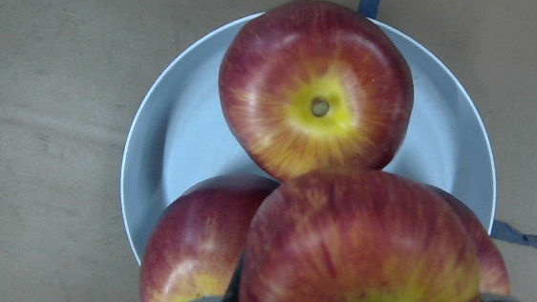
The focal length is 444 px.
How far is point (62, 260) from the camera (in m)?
0.247
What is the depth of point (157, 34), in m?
0.228
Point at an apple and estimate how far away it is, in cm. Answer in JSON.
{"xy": [359, 262], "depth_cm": 10.5}
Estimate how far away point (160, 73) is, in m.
0.231
